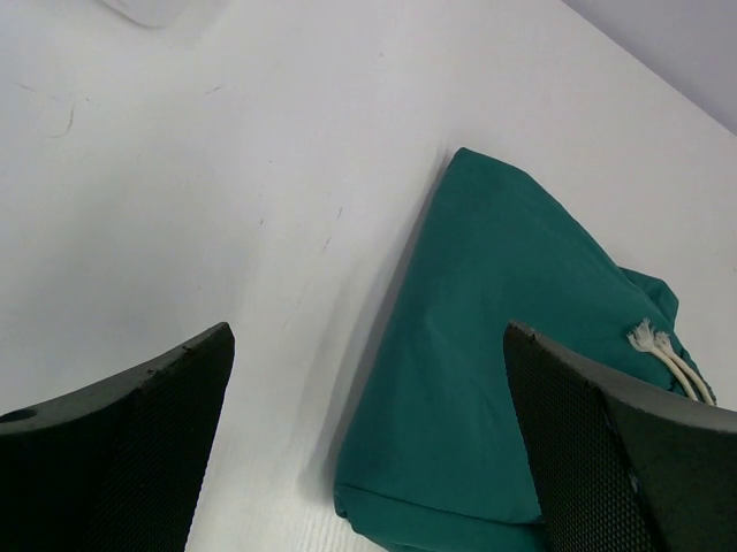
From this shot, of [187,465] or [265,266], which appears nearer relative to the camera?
[187,465]

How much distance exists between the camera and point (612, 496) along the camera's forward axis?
83 mm

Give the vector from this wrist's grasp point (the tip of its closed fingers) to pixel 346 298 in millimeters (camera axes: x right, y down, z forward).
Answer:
(-15, -3, 151)

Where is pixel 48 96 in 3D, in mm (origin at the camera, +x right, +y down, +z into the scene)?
(-184, -103, 253)

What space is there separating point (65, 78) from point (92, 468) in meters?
0.271

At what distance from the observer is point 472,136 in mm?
392

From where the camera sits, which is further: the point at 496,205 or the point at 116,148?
the point at 496,205

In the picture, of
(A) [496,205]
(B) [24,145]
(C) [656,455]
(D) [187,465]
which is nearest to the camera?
(C) [656,455]

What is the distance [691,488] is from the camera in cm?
6.2

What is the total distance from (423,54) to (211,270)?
0.886 feet

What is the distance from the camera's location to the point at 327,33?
0.352 meters

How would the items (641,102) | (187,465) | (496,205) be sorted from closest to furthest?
(187,465) → (496,205) → (641,102)

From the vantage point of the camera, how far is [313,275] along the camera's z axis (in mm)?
294

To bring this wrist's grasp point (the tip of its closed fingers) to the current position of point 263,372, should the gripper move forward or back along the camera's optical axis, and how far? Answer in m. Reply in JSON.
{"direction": "forward", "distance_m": 0.115}

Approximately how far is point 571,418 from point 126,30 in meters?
0.330

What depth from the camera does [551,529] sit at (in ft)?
0.369

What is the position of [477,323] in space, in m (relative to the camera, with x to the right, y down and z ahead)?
(0.069, 0.031, 0.290)

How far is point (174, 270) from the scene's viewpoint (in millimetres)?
258

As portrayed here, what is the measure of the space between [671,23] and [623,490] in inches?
24.67

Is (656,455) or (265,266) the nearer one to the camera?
(656,455)

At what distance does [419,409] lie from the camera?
25.7cm

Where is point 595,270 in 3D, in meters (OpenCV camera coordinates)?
(0.167, -0.004, 0.328)

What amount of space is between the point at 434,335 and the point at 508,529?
12.3 centimetres

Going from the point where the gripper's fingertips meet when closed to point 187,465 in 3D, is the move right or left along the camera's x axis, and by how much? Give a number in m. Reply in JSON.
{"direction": "left", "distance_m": 0.045}

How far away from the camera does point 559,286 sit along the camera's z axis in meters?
0.323

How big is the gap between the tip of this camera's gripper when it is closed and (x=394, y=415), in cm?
12.3

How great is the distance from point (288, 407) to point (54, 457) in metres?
0.206
